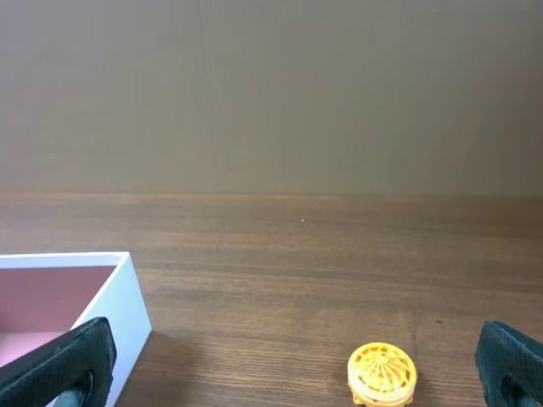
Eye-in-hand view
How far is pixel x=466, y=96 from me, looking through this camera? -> About 20.7 inches.
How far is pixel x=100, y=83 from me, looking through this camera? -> About 24.6 inches.
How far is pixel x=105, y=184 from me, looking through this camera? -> About 28.1 inches.
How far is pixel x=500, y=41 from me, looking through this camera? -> About 19.1 inches.
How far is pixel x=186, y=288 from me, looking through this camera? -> About 16.8 inches.
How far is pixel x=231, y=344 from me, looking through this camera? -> About 13.6 inches.
